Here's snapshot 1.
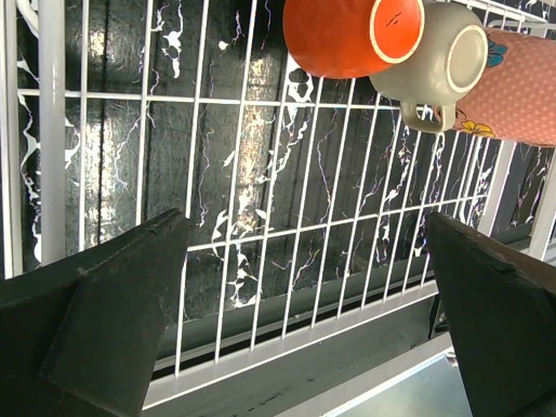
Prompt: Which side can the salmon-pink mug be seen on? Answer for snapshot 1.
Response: Right

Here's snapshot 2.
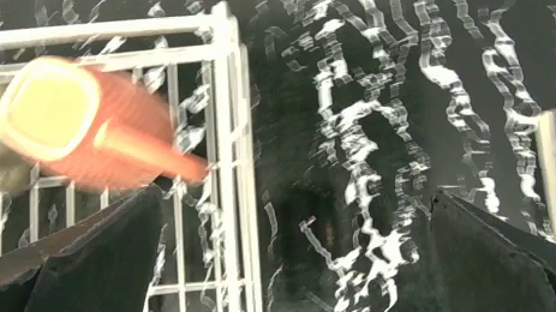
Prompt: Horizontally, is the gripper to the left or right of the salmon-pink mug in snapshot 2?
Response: Right

